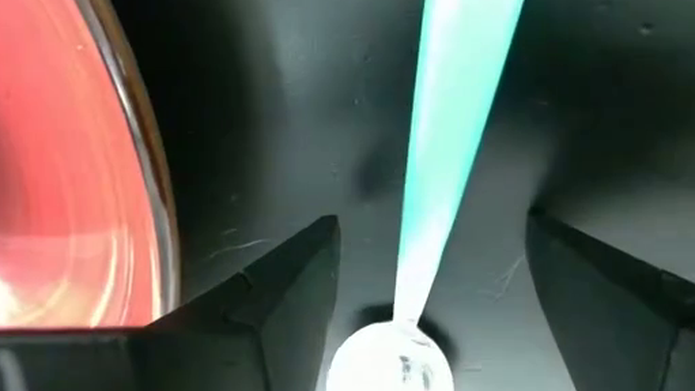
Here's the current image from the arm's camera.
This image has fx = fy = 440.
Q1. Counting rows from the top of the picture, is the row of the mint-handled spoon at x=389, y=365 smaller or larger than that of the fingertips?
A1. larger

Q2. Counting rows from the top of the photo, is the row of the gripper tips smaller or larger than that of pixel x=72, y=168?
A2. larger

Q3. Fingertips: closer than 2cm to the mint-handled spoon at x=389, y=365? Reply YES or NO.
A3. NO

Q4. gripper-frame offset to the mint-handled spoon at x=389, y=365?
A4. left 1.3cm / down 5.0cm / forward 0.9cm

